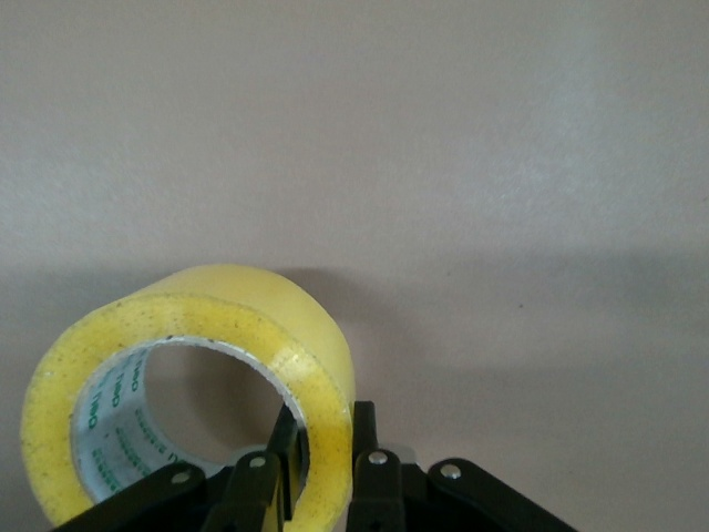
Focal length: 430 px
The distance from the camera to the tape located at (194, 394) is 0.233 m.
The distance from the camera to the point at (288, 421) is 0.143 m.
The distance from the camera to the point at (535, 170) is 0.228 m.
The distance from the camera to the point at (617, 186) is 0.229 m.
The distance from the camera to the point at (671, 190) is 0.229 m.
